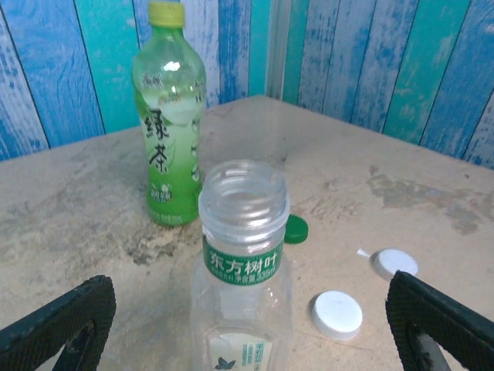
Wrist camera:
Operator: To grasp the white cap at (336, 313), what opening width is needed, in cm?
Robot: 3.9cm
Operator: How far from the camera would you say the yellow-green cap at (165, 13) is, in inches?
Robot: 9.6in
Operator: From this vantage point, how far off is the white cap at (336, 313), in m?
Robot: 0.247m
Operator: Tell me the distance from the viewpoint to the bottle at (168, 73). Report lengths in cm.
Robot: 25.6cm
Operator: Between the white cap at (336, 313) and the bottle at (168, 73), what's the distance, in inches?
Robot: 9.7in
